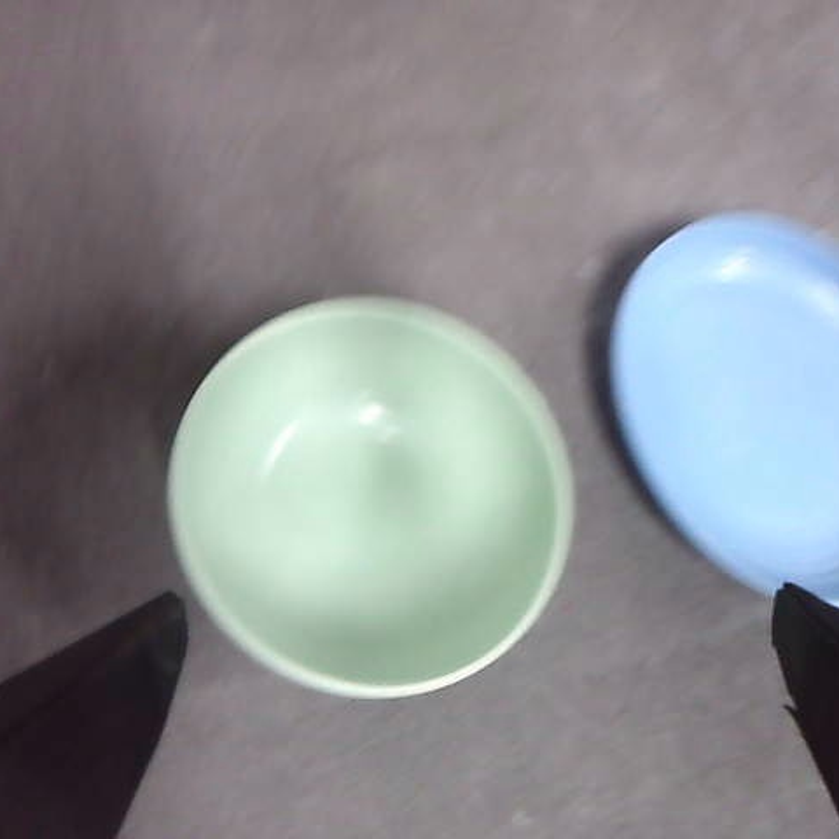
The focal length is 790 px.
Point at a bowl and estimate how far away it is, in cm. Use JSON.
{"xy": [369, 495], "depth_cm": 32.7}
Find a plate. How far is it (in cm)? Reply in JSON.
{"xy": [785, 408], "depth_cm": 41.0}
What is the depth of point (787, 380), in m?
0.42
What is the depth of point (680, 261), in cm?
40.4
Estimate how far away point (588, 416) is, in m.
0.37
